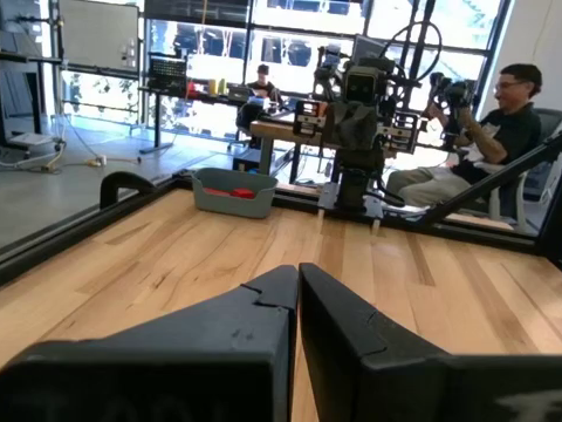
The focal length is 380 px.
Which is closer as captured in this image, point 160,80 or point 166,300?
point 166,300

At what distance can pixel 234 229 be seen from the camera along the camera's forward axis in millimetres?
629

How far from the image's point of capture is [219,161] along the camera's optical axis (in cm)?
414.1

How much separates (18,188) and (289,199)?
3051mm

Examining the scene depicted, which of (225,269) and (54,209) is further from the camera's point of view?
(54,209)

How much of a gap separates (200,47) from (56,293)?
4393 mm

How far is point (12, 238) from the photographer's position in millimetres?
2172

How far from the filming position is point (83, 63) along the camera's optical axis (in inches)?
174.02

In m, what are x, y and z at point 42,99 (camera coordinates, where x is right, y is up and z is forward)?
(-2.664, 1.249, 4.072)

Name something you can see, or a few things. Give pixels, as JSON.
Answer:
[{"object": "seated person", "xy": [491, 129]}]

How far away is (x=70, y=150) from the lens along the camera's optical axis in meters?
3.97

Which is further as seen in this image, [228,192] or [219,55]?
[219,55]

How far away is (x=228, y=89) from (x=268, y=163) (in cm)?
225.6

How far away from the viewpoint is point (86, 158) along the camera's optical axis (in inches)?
149.86

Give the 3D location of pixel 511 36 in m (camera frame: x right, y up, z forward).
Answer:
(2.233, 1.693, 3.804)

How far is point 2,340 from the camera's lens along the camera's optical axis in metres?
0.32

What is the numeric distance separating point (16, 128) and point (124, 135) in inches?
50.06

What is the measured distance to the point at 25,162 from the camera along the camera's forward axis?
3.37 m
